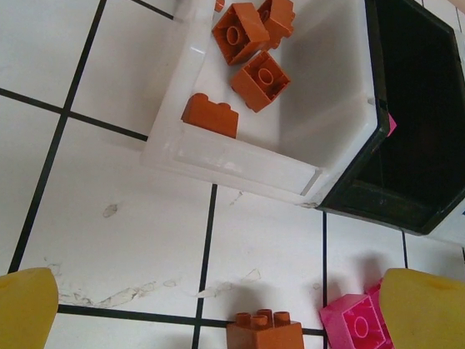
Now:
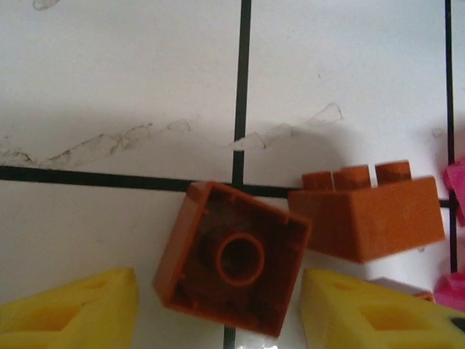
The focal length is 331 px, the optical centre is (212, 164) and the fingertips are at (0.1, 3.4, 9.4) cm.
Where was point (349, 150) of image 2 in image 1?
[263, 298]
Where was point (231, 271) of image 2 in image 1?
out of view
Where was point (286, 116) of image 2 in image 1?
[229, 276]
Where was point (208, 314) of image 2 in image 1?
out of view
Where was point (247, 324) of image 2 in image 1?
out of view
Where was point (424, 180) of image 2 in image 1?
[295, 324]
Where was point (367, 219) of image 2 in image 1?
[264, 348]
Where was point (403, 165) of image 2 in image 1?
[286, 314]
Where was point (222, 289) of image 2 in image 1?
out of view
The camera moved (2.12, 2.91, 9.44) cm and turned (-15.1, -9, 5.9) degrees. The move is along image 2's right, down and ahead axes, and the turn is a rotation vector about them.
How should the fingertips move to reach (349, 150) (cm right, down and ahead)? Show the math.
Match in image 1: (263, 298)
Lens distortion: small
Without the rotation = (263, 298) rotated by (15.1, 9, -5.9) degrees = (322, 199)
Shift in y = 199 - 150 = 49 px
Pixels from centre = 199 - 164 = 35 px
Depth = (focal length * move down - pixels from centre * move ahead) / shift = (331 * 2.91 - 35 * 9.44) / 49 = (963.21 - 330.4) / 49 = 632.81 / 49 = 12.9 cm
Right of the camera = (x - centre x) * depth / focal length = (349 - 212) * 12.9 / 331 = 5.3 cm
Down from the camera = (y - centre y) * depth / focal length = (150 - 164) * 12.9 / 331 = -0.5 cm
From the fingertips = (right, down, depth) - fingertips = (5.3, -0.5, 12.9) - (0.1, 3.4, 9.4) = (5.2, -3.9, 3.5) cm
Between the fingers? no
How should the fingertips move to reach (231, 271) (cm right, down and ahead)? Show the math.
Match in image 1: out of view, so can't triangulate
Depth by eye: about 8.6 cm
Right of the camera = (x - centre x) * depth / focal length = (231 - 212) * 8.6 / 331 = 0.5 cm
Down from the camera = (y - centre y) * depth / focal length = (271 - 164) * 8.6 / 331 = 2.8 cm
From the fingertips = (right, down, depth) - fingertips = (0.5, 2.8, 8.6) - (0.1, 3.4, 9.4) = (0.4, -0.6, -0.8) cm
Between the fingers? yes
